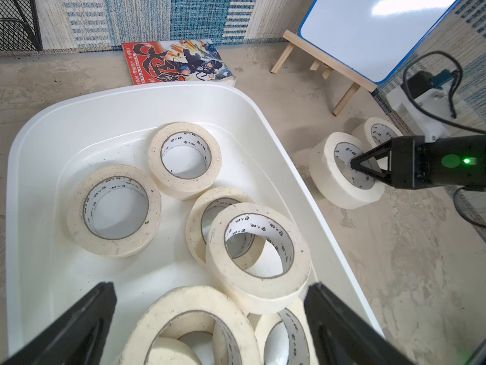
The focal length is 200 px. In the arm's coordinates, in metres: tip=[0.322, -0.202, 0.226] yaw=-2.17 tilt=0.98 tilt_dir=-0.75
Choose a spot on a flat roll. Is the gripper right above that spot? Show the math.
Flat roll: pixel (192, 303)
Spot straight below the gripper: (188, 293)
Offset right in the picture: about 0.004 m
Offset up in the picture: about -0.007 m
Picture right, in the arm's axes = (cos(yaw), sin(yaw)) = (cos(-2.17), sin(-2.17)) = (-0.564, -0.826)
Picture up, in the arm's axes = (-sin(yaw), cos(yaw)) = (0.826, -0.564)
Move = offset right * picture right + offset up * picture up = 0.004 * (-0.564, -0.826) + (-0.007) * (0.826, -0.564) = (-0.008, 0.001) m
New position = tip + move = (0.322, -0.202) + (-0.008, 0.001) = (0.314, -0.201) m
Length of the move = sqrt((-0.008)^2 + 0.001^2) = 0.008 m
Lined up (within 0.02 m)? 0.008 < 0.02, so yes
